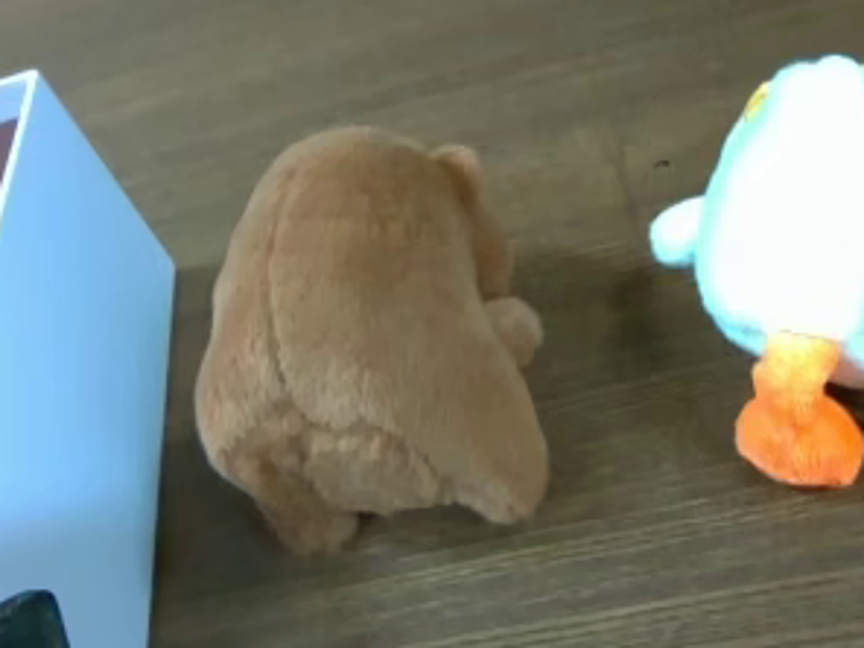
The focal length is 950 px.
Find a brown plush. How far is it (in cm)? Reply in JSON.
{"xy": [366, 415], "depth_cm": 21.4}
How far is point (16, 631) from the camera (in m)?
0.083
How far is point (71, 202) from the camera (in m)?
0.291
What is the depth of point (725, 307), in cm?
23.6
